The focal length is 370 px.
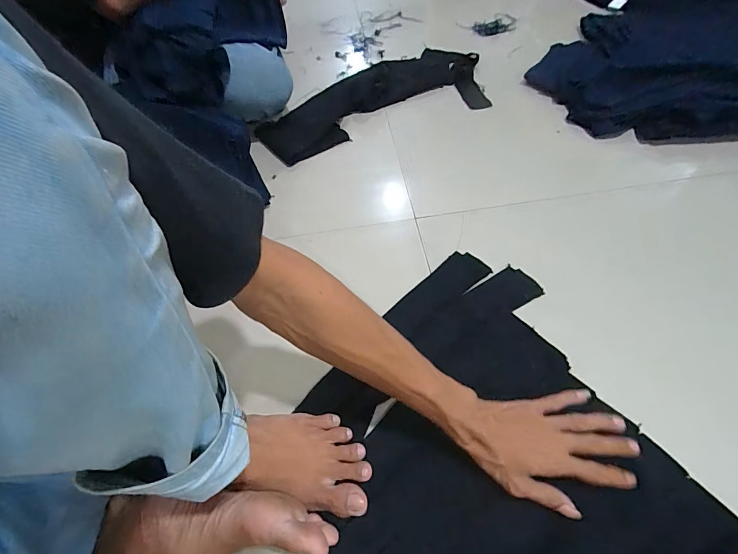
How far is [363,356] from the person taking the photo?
1.047ft

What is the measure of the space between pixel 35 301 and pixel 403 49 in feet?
3.340

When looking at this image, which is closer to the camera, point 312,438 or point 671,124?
point 312,438

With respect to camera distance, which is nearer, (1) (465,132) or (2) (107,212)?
(2) (107,212)

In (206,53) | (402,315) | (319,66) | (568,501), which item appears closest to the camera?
(568,501)

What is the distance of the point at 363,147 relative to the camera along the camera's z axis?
0.747 metres

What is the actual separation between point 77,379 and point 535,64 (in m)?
0.990

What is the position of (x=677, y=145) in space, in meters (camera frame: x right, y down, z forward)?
(0.560, -0.240, 0.702)

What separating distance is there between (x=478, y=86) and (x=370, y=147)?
0.291 metres

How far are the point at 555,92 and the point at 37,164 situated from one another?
91.2 cm

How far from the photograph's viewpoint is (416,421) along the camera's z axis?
0.443 m

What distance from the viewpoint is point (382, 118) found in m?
0.787

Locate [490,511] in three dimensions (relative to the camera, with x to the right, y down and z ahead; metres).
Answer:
(0.119, 0.232, 0.388)

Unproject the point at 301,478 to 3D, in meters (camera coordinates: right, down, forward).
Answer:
(-0.070, 0.206, 0.390)

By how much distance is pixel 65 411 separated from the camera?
124 mm

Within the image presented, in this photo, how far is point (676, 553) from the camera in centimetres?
36.5

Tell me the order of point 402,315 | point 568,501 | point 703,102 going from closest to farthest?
1. point 568,501
2. point 402,315
3. point 703,102

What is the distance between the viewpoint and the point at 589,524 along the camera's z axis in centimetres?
38.0

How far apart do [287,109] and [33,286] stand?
0.800m

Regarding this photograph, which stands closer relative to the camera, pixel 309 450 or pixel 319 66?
pixel 309 450

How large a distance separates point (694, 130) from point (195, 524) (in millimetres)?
951

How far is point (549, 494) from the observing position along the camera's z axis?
382 millimetres

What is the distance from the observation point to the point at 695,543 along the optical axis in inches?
14.62
